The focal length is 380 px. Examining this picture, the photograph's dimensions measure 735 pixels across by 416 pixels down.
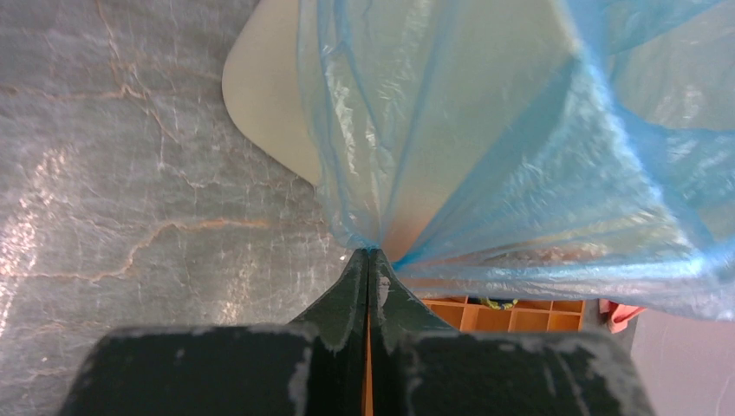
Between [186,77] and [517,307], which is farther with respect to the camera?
[517,307]

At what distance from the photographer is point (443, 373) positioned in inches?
1.20

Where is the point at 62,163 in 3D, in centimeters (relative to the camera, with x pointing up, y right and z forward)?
(2.9, -19.5, 23.2)

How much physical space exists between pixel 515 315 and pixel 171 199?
0.399 meters

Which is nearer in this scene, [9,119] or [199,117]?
[9,119]

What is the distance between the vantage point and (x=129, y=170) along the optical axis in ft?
0.827

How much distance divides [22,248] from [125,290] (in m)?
0.061

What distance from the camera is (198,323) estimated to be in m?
0.284

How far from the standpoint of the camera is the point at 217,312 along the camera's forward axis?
291mm

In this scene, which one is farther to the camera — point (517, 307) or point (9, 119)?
point (517, 307)

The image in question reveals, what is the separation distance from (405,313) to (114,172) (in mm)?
248

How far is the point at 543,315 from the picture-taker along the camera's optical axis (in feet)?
1.563

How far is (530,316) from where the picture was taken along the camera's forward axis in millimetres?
473

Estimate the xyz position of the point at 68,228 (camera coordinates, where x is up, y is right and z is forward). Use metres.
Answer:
(-0.012, -0.194, 0.236)

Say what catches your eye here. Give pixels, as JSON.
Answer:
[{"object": "bag", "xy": [485, 156]}]

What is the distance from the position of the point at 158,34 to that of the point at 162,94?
0.041 meters

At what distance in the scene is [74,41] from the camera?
232 mm

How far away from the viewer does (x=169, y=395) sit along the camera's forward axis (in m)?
0.030
